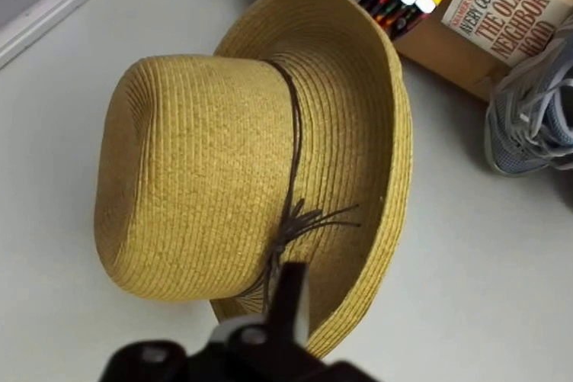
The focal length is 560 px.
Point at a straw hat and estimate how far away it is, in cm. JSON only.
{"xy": [256, 161], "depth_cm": 31.7}
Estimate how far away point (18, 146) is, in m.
0.644
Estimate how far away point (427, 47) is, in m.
0.683
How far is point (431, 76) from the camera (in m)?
0.734
